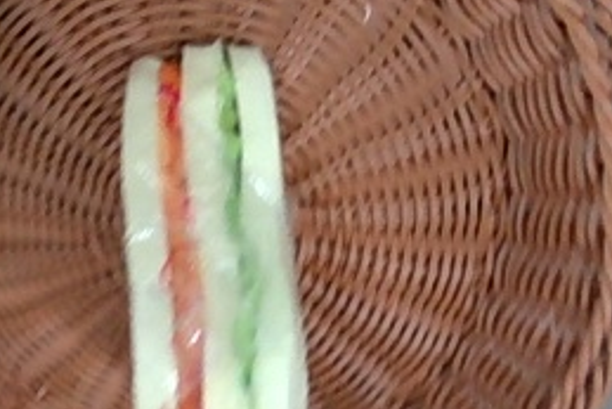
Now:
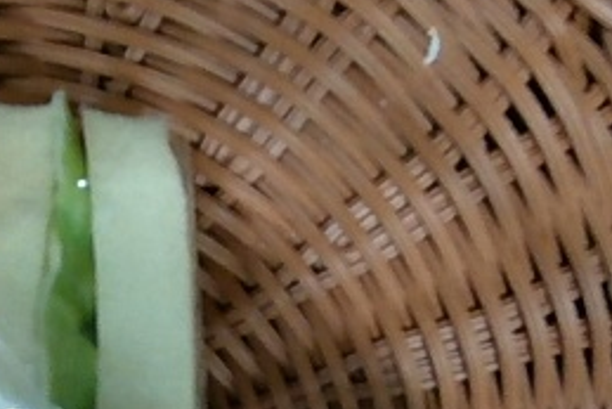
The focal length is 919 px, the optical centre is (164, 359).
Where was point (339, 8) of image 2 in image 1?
[326, 0]
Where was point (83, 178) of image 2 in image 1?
[229, 72]
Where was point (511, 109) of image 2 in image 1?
[404, 37]
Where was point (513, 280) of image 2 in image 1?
[414, 113]
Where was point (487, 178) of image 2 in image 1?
[396, 68]
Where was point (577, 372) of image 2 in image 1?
[448, 156]
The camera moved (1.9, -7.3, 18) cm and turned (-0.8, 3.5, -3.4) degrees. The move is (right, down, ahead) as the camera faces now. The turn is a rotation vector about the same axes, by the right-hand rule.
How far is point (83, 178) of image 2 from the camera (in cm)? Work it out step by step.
Same point in image 1: (229, 72)
Lens distortion: small
Without the rotation = (229, 72) rotated by (0.8, -3.5, 3.4) degrees = (190, 61)
Disparity in y = 61 - 178 = -117 px
Pixels from centre = 61 - 359 = -298 px
Depth = (focal length * move down - pixels from centre * move ahead) / disparity = (919 * (-7.3) - (-298) * 18) / (-117) = (-6708.7 - (-5364)) / (-117) = -1344.7 / (-117) = 11.5 cm
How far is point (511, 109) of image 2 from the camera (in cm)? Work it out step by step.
Same point in image 1: (404, 37)
Lens distortion: small
Without the rotation = (404, 37) rotated by (0.8, -3.5, 3.4) degrees = (365, 40)
Disparity in x = 365 - 511 = -146 px
Pixels from centre = 365 - 164 = 201 px
Depth = (focal length * move right - pixels from centre * move ahead) / disparity = (919 * 1.9 - 201 * 18) / (-146) = (1746.1 - 3618) / (-146) = -1871.9 / (-146) = 12.8 cm
